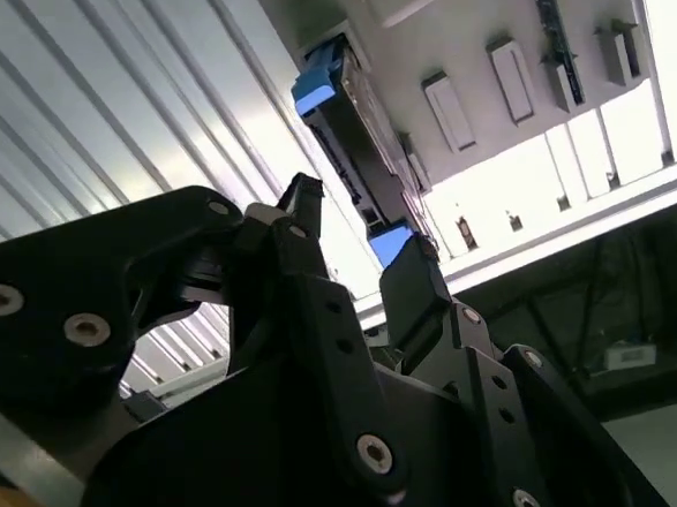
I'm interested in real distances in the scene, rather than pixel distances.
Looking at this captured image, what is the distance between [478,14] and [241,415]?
0.307m

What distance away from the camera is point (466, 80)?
0.315 meters

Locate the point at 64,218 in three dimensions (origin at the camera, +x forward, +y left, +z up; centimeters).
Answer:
(39.4, 24.1, 3.1)

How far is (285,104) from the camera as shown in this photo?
0.339m

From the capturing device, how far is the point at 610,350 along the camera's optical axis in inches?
58.92

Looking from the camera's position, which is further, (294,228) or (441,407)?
(294,228)

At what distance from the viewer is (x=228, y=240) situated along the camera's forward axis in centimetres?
10.3

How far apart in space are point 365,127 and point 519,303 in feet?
4.437

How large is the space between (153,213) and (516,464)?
0.265 feet

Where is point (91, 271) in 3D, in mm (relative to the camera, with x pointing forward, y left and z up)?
(73, 40, -3)

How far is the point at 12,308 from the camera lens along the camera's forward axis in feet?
0.201

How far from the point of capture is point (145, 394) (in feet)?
1.630

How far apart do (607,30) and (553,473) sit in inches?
11.94

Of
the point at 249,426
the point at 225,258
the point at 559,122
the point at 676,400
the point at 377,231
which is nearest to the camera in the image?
the point at 249,426

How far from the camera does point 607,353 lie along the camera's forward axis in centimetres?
150.2

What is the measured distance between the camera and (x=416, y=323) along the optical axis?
12.5 centimetres

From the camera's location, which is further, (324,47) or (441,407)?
(324,47)
